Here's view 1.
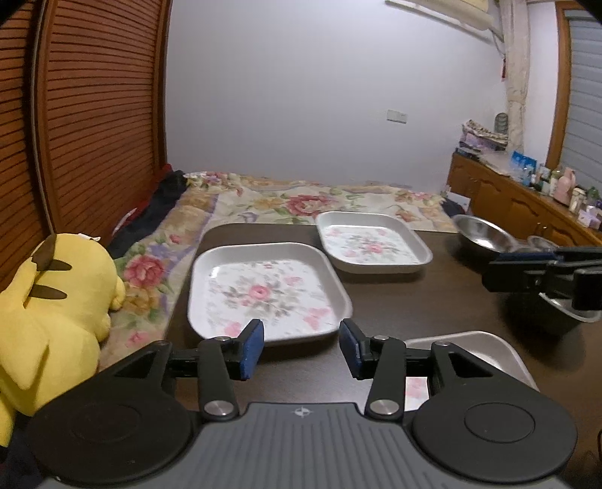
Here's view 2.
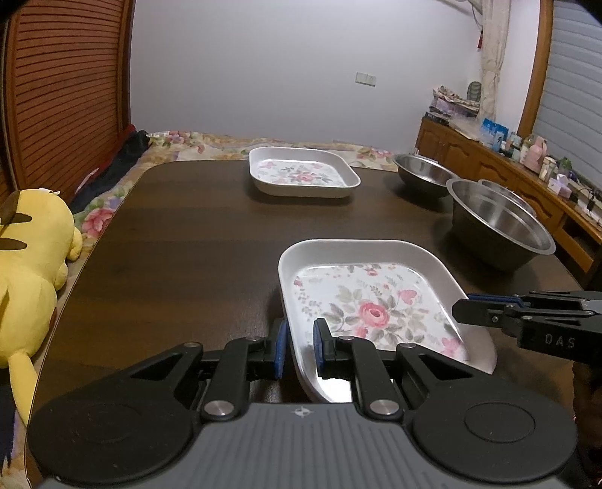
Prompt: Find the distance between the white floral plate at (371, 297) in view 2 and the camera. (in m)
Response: 0.195 meters

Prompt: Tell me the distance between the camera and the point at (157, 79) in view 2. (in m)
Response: 1.509 meters

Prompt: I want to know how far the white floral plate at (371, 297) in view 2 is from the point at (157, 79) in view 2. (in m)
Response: 2.194 meters

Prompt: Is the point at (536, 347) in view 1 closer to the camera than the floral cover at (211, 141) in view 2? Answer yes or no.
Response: yes

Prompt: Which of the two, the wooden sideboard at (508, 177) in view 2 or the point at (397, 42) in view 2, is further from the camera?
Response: the point at (397, 42) in view 2

